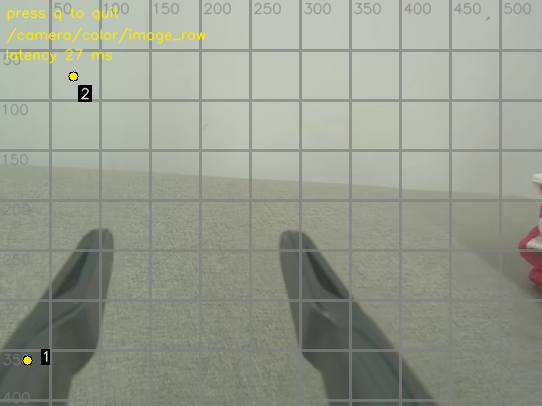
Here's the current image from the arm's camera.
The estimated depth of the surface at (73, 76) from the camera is 473 millimeters.
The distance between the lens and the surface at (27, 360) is 62 millimeters.
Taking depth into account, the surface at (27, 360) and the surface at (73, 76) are 489 millimeters apart.
